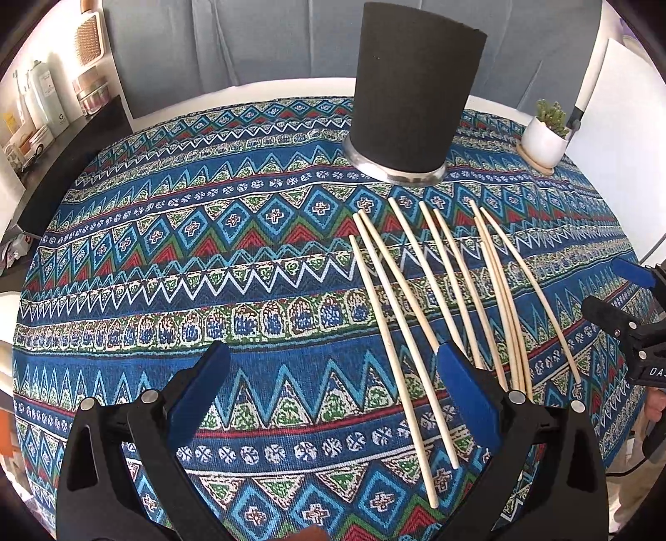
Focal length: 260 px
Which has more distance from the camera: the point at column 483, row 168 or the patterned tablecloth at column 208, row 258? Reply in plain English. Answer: I'd go with the point at column 483, row 168.
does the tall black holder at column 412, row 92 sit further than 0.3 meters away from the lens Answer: Nope.
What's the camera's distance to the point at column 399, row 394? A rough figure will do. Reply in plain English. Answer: I'd say 0.13 meters.
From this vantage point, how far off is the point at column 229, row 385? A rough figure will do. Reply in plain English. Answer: It's roughly 0.13 meters from the lens.
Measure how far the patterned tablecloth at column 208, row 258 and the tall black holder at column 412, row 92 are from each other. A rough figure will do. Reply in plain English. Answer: Just about 0.20 meters.
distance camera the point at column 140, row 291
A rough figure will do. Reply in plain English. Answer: That's 0.16 meters.
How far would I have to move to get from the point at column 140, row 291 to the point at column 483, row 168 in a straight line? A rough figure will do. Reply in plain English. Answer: Somewhere around 0.39 meters.
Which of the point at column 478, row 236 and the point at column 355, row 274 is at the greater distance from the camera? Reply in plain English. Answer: The point at column 478, row 236.
